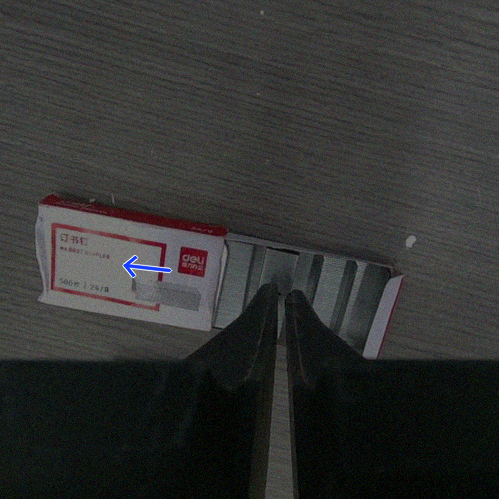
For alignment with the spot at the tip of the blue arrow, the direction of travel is left.
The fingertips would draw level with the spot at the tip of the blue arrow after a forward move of 0.3in.
